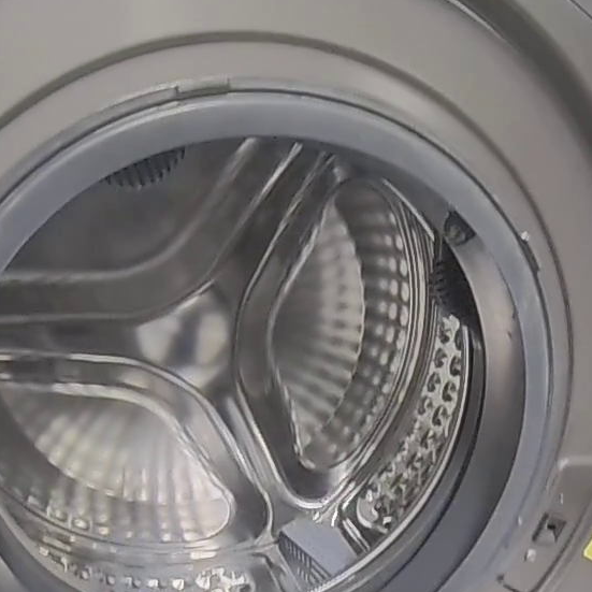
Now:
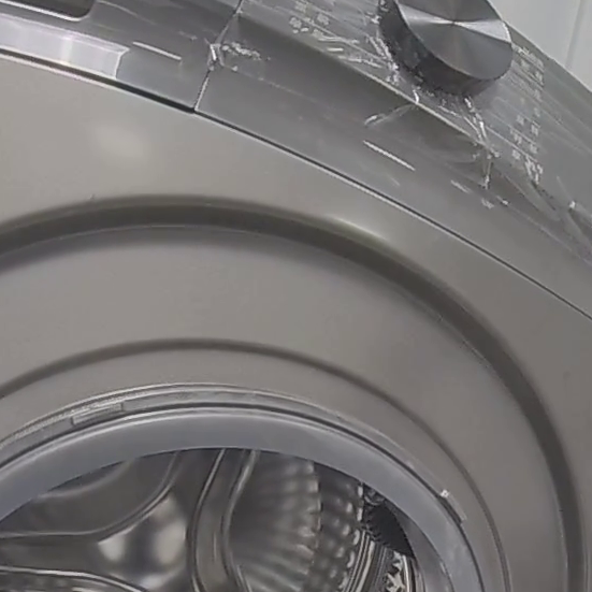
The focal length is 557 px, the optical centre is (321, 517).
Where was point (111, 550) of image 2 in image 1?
[152, 346]
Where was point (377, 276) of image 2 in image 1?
[478, 11]
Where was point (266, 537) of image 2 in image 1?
[307, 349]
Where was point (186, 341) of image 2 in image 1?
[290, 38]
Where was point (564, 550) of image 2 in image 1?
out of view
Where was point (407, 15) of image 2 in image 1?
out of view
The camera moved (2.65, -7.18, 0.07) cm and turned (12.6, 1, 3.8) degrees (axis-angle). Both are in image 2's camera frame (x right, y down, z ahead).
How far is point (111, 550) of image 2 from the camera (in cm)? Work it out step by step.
Same point in image 1: (152, 346)
Lens distortion: too large to triangulate
Estimated depth: about 50.2 cm
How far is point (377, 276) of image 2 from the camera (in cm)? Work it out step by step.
Same point in image 1: (478, 11)
Lens distortion: too large to triangulate
Estimated depth: about 22.2 cm
